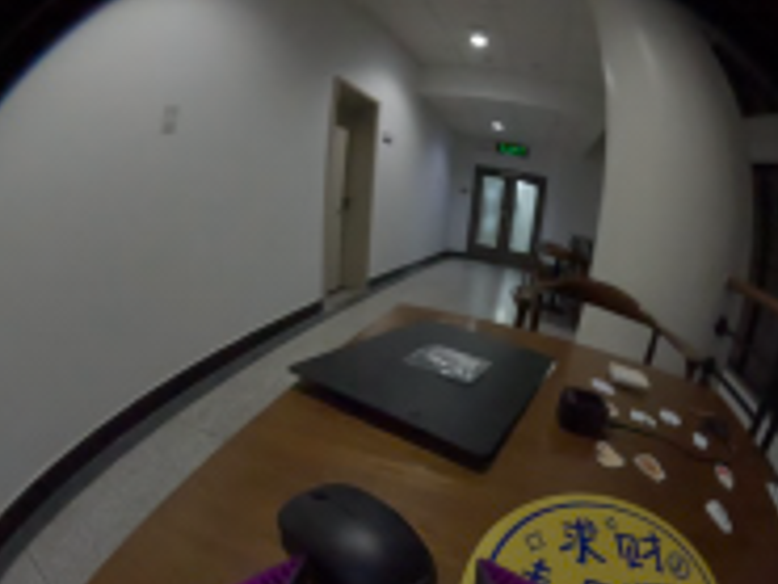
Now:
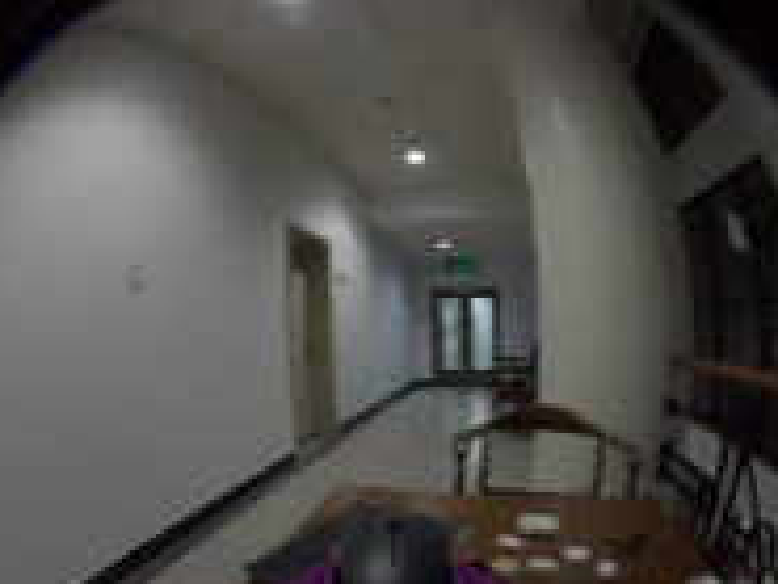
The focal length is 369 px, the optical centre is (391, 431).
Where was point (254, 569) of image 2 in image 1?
[304, 369]
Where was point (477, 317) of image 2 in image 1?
[520, 200]
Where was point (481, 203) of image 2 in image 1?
[542, 95]
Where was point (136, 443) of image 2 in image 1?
[154, 282]
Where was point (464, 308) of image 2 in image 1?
[508, 190]
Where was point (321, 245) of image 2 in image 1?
[370, 104]
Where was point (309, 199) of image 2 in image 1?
[360, 61]
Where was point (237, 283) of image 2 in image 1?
[278, 129]
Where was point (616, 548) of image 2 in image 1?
[703, 425]
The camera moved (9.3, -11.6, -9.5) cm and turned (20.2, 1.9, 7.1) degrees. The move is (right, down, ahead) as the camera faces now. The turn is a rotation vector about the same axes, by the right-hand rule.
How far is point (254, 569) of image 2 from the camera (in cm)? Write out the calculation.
Same point in image 1: (304, 369)
Lens distortion: too large to triangulate
Depth by eye ≈ 47.6 cm
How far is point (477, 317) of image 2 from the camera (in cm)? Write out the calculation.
Same point in image 1: (520, 200)
Lens distortion: too large to triangulate
Depth by eye ≈ 683.9 cm
